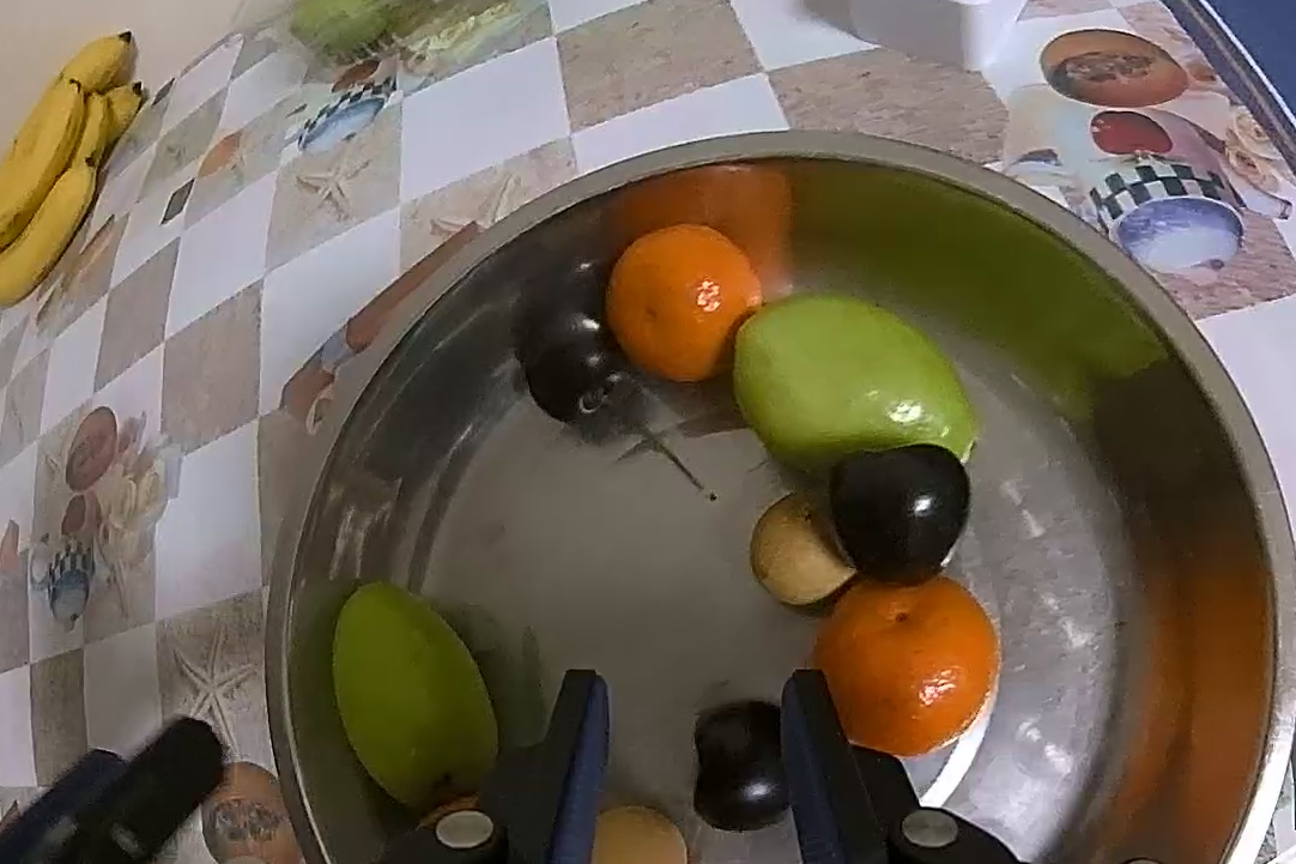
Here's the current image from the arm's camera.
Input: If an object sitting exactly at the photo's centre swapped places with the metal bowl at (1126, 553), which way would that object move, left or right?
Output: right
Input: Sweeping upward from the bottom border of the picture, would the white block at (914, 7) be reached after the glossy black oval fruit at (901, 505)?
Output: yes
